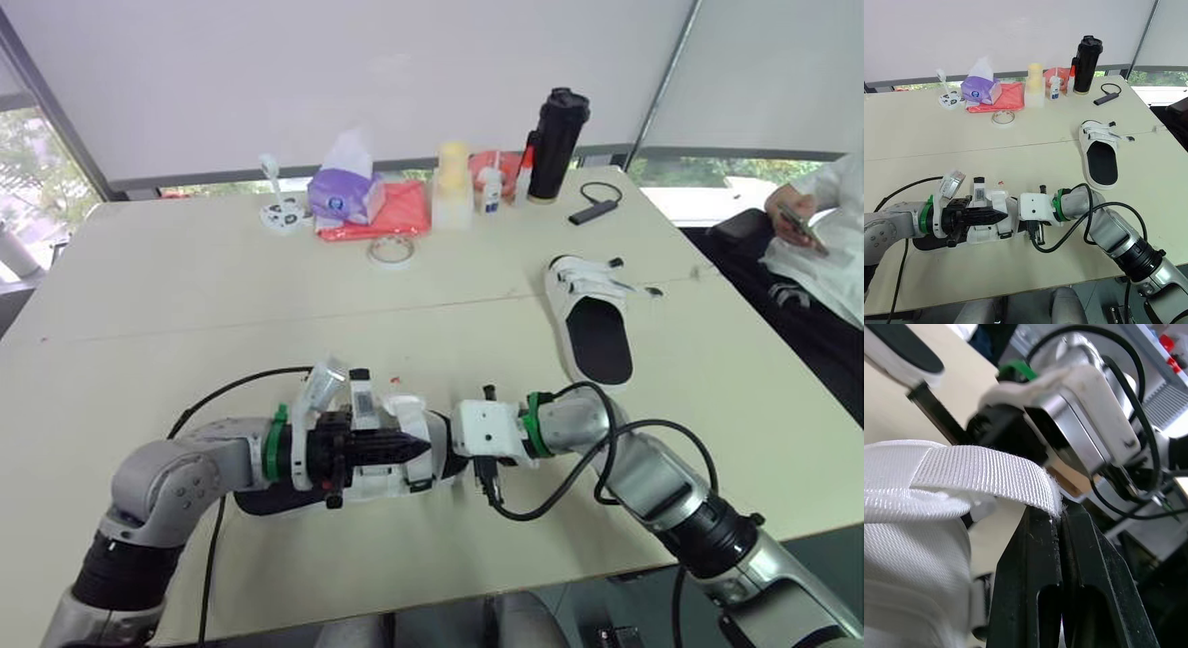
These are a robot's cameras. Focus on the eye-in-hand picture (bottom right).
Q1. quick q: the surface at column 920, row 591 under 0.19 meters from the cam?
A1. yes

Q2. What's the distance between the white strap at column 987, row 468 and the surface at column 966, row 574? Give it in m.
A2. 0.061

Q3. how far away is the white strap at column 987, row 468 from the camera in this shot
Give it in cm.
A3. 7.6

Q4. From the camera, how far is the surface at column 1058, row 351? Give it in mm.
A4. 173

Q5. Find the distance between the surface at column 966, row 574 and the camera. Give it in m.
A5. 0.116

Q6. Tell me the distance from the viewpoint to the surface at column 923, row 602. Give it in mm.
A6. 102

